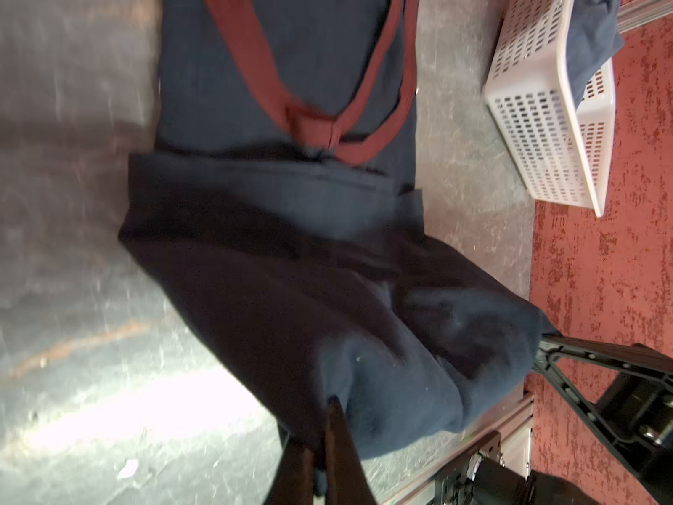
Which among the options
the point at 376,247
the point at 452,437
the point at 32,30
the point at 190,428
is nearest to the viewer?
the point at 32,30

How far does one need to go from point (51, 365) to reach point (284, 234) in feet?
0.462

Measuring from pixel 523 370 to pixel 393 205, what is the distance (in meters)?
0.168

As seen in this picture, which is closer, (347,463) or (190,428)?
(347,463)

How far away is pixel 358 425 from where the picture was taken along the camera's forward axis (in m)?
0.108

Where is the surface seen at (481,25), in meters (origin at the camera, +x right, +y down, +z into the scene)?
(0.218, -0.321, 0.439)

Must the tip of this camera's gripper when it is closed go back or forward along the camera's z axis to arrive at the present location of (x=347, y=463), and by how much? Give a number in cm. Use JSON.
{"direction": "back", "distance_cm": 2.8}

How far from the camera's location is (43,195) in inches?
5.08

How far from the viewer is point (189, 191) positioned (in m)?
0.165

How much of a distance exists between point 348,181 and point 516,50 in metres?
0.359

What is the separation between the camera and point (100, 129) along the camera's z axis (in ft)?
0.468

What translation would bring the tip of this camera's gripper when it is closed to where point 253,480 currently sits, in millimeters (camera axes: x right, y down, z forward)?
(-56, 110, 116)

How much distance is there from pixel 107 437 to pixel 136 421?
1.4cm

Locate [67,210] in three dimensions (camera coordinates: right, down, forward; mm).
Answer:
(-137, -20, 135)

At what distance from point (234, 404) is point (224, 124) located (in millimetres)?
179

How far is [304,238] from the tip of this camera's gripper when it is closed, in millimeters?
134

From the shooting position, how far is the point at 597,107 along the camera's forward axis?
602 millimetres

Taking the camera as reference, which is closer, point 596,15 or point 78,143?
point 78,143

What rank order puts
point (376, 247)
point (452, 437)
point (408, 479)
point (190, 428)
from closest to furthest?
point (190, 428) → point (376, 247) → point (408, 479) → point (452, 437)

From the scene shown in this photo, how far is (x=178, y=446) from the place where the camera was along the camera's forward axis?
0.572 ft

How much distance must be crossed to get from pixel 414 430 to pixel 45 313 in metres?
0.184

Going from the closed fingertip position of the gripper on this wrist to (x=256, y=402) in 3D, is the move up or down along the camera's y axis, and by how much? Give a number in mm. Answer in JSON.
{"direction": "down", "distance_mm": 55}

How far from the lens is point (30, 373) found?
0.129m

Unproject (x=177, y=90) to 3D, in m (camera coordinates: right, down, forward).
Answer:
(-0.095, -0.090, 0.162)

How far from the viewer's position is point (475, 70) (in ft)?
1.418

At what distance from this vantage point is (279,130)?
0.203m
